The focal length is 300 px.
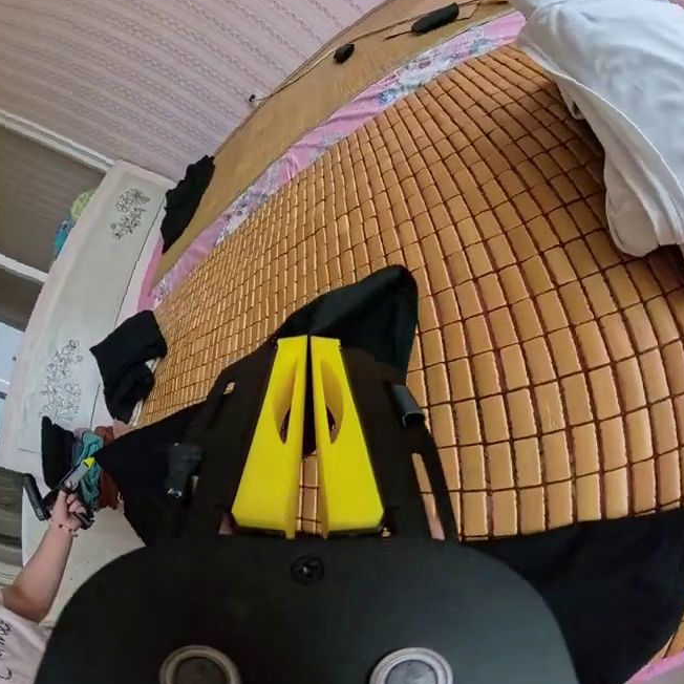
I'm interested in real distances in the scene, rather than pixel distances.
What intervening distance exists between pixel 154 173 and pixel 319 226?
157.3cm

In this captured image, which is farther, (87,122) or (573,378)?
(87,122)

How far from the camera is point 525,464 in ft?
0.596

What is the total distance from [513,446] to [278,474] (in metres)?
0.195

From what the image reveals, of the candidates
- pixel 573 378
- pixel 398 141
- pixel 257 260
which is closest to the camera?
pixel 573 378

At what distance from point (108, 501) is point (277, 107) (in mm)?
1446

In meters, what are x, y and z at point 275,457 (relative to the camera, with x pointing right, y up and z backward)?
(-0.016, -0.029, -0.070)

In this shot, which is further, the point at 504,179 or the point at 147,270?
the point at 147,270

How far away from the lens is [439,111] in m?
0.341

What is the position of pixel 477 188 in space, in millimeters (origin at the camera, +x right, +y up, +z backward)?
(148, 161, -273)

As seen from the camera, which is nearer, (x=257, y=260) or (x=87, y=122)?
(x=257, y=260)

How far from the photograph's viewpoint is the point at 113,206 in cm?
113.0

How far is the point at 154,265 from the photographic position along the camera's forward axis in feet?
3.978

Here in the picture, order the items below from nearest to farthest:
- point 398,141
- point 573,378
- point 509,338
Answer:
1. point 573,378
2. point 509,338
3. point 398,141

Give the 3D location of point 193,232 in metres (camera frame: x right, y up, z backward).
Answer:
(-0.541, 0.406, -0.953)

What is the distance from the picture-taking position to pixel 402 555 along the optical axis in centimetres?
4.7

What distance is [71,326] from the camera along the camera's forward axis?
2.957 feet

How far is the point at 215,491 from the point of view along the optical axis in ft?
0.196

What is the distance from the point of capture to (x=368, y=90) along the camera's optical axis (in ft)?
1.593

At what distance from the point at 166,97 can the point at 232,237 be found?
110.5 centimetres

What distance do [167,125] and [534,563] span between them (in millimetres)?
1866

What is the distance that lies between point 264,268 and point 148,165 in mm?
1498

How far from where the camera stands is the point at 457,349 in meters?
0.244
